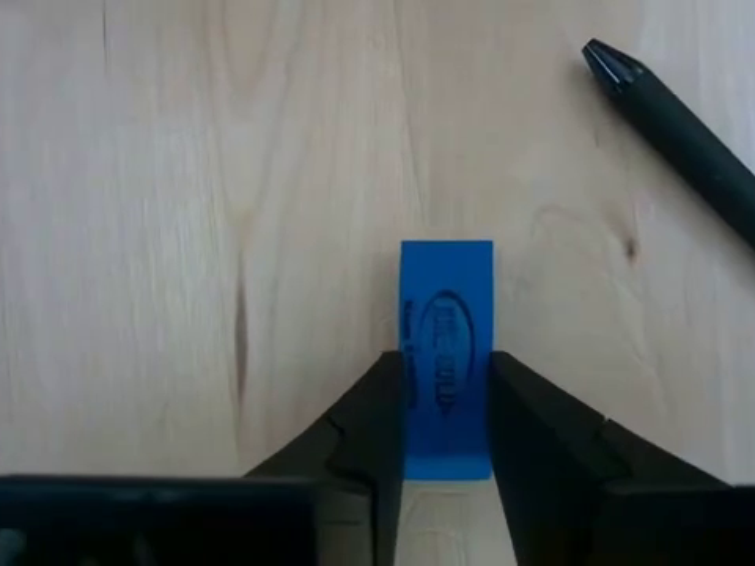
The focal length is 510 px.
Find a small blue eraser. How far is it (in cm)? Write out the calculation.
Location: (447, 268)
Endpoints: (446, 241), (446, 480)
Size in pixels = 480 − 241 = 239 px
True size ≈ 4.5 cm
Distance from the camera = focal length × true size ÷ size in pixels = 510 × 4.5 ÷ 239 = 9.6 cm
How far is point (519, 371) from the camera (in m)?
0.091
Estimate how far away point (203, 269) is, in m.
0.103
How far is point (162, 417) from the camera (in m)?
0.102
